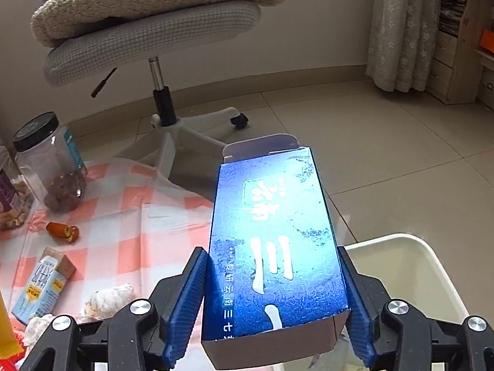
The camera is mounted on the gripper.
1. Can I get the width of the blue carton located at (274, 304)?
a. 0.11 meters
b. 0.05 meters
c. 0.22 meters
b
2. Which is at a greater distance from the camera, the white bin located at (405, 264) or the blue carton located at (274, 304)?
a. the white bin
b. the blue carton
a
